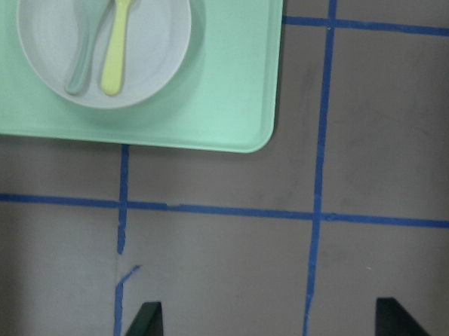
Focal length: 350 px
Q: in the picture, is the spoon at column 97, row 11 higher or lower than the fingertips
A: Higher.
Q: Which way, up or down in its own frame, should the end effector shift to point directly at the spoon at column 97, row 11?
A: Up.
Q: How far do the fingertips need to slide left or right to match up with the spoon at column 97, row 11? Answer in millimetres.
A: 182mm left.
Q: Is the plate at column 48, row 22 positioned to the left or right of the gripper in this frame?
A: Left.
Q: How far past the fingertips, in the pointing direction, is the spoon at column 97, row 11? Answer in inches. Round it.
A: Approx. 11in.
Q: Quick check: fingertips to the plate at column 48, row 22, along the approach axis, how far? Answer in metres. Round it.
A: Approx. 0.28m.
